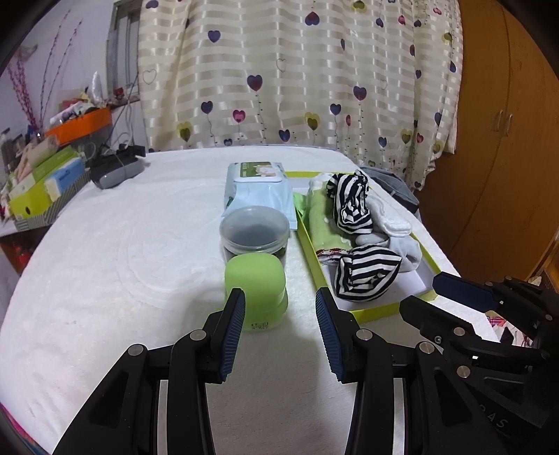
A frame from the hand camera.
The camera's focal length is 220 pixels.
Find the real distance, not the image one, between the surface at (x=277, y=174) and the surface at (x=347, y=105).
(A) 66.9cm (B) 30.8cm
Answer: A
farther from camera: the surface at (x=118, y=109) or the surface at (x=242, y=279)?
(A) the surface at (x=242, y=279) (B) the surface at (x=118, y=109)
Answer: B
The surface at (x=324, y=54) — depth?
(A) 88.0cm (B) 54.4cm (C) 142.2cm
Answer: B
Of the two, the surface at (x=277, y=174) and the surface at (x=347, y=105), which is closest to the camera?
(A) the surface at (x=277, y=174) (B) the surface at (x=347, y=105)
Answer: A
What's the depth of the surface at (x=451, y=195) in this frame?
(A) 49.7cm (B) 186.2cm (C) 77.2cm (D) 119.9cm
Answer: C
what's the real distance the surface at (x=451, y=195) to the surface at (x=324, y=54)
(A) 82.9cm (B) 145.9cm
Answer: A
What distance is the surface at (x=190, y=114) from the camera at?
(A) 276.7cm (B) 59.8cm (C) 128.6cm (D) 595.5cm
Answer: B
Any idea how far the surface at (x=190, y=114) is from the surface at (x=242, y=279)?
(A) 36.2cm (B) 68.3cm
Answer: B
